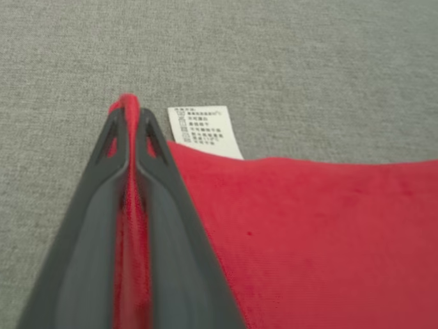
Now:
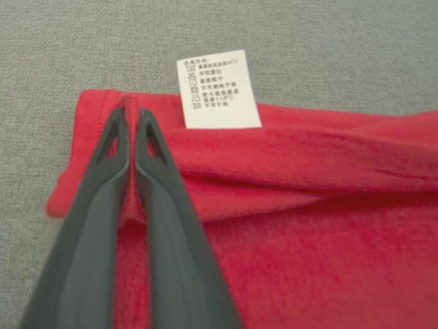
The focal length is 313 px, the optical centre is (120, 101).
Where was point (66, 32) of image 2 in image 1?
[13, 149]
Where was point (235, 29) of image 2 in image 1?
[309, 137]
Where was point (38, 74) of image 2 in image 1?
out of view
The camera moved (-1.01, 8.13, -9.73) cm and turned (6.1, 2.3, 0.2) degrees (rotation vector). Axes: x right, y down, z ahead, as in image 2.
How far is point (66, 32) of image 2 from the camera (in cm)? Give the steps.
In image 1: (13, 149)
Lens distortion: small
Corrected for the turn = (13, 149) rotated by (-6.1, -2.3, -0.2) degrees = (-4, 185)
Parallax in y = 185 − 32 = 153 px
Pixels from centre = 185 − 101 = 84 px
Depth = (focal length × move down − pixels from centre × move ahead) / parallax = (313 × 8.13 − 84 × (-9.73)) / 153 = (2544.69 − (-817.32)) / 153 = 3362.01 / 153 = 22.0 cm
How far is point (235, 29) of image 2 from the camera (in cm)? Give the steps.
In image 1: (309, 137)
Lens distortion: small
Corrected for the turn = (309, 137) rotated by (-6.1, -2.3, -0.2) degrees = (296, 169)
Parallax in y = 169 − 29 = 140 px
Pixels from centre = 169 − 101 = 68 px
Depth = (focal length × move down − pixels from centre × move ahead) / parallax = (313 × 8.13 − 68 × (-9.73)) / 140 = (2544.69 − (-661.64)) / 140 = 3206.33 / 140 = 22.9 cm
